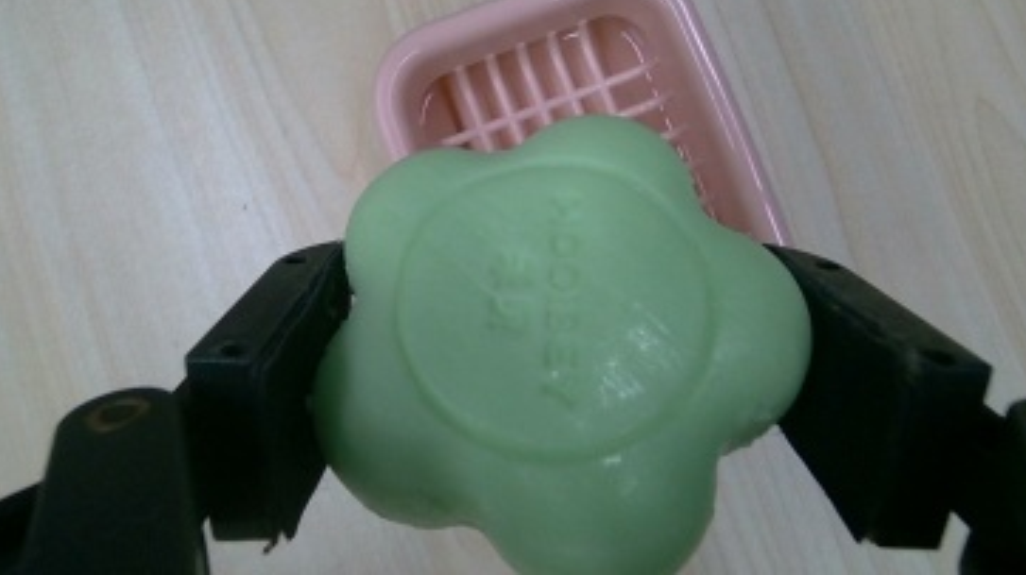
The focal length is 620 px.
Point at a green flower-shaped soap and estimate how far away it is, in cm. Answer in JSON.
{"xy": [568, 352], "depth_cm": 6.7}
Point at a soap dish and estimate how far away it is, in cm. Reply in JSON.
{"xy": [588, 43], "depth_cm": 17.7}
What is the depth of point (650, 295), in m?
0.069
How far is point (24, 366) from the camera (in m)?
0.184
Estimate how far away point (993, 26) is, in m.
0.181
